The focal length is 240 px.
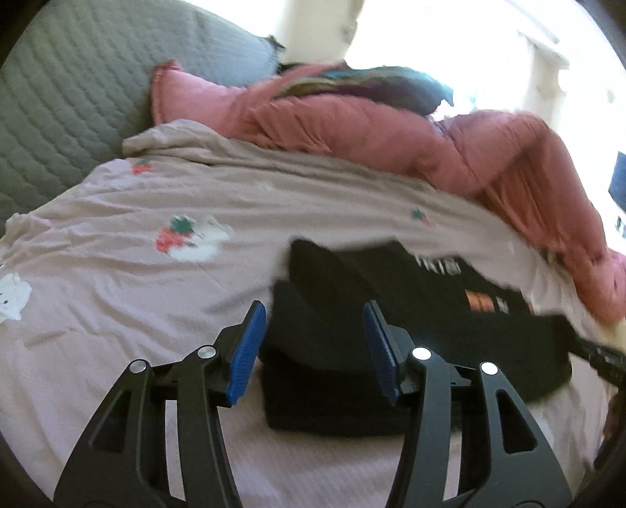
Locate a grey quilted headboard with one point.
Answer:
[59,98]

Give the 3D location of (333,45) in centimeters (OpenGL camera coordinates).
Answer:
(22.3, 219.0, -188.3)

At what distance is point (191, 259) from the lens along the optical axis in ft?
0.802

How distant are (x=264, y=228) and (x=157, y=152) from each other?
35.8 cm

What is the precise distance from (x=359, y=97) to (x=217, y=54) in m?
0.700

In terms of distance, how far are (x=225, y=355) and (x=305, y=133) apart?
497 millimetres

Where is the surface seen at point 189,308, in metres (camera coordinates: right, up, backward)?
(-0.110, -0.053, -0.191)

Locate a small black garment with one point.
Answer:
(391,313)

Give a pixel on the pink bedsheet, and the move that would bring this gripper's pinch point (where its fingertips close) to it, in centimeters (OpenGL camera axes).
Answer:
(117, 293), offset (-19.1, -0.8, -4.7)

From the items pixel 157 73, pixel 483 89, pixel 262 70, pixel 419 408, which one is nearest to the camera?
pixel 419 408

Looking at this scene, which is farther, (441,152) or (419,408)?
(441,152)

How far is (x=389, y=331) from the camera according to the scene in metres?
0.089

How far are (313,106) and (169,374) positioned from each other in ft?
1.791

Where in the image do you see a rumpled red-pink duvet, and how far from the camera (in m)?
(391,129), 0.498 m

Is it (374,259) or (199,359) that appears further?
(374,259)

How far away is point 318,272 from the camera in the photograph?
0.240m

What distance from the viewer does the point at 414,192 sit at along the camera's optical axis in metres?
0.522

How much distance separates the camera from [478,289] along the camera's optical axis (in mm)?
303

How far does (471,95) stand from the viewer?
2339 mm

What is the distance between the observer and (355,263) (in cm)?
29.5

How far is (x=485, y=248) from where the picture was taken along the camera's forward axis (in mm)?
424
